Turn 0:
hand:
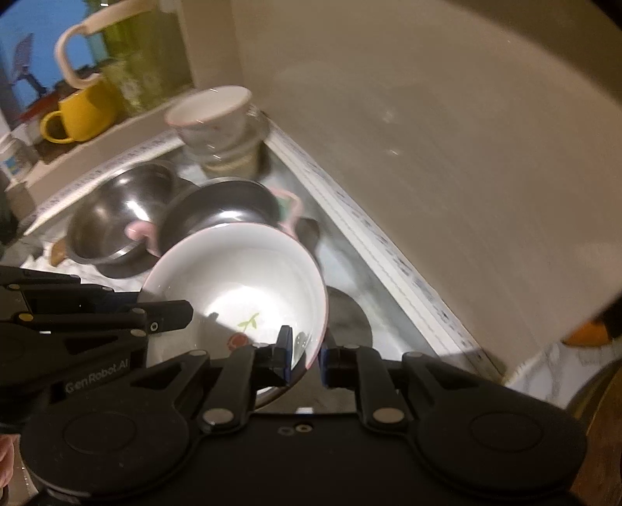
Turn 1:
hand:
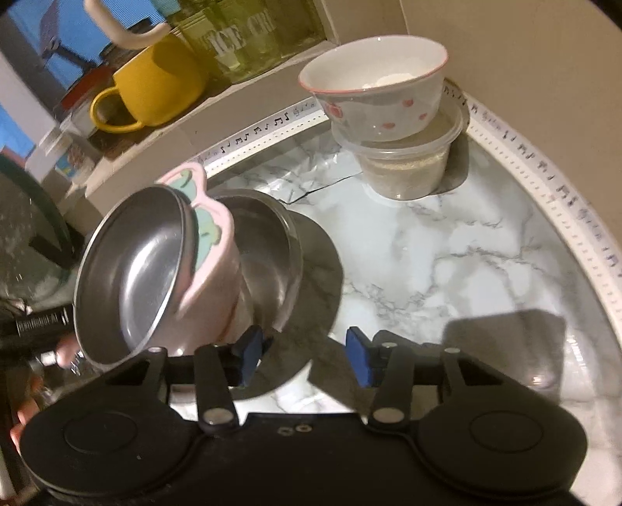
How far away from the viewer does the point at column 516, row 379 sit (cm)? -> About 14.5 centimetres from the camera.
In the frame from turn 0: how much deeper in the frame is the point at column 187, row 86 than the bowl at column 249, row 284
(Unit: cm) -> Depth difference is 18.8 centimetres.
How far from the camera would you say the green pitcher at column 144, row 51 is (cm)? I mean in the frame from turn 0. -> I'd estimate 27.9 centimetres.
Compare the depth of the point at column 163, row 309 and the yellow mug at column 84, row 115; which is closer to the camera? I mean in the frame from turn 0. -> That's the point at column 163, row 309.
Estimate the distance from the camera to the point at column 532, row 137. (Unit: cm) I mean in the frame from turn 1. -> Roughly 14.1 centimetres.
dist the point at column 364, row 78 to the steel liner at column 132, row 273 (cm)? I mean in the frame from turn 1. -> 24.9 centimetres or so.
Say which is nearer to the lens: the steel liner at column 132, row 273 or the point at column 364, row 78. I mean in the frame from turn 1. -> The steel liner at column 132, row 273, I think.
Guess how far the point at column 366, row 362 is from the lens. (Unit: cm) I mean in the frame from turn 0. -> Around 8.6 centimetres.
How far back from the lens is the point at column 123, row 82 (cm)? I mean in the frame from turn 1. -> Looks like 19.7 centimetres.
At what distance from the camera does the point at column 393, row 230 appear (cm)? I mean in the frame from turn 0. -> The point at column 393, row 230 sits about 22.4 centimetres away.
